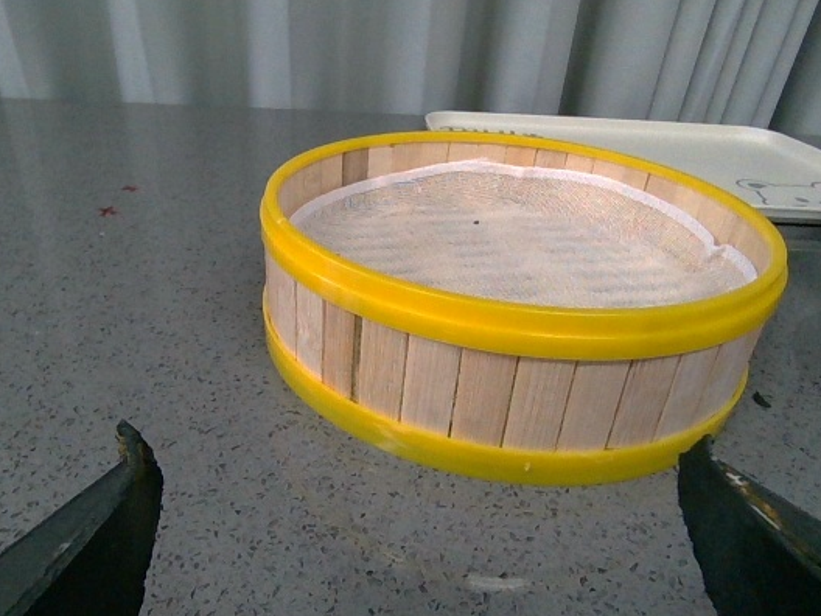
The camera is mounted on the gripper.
Compared with the fingertips, the yellow-rimmed wooden steamer basket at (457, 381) sits off to the side by 2.3 centimetres right.
Looking down the gripper's axis, the fingertips are behind the yellow-rimmed wooden steamer basket by 8.6 centimetres.
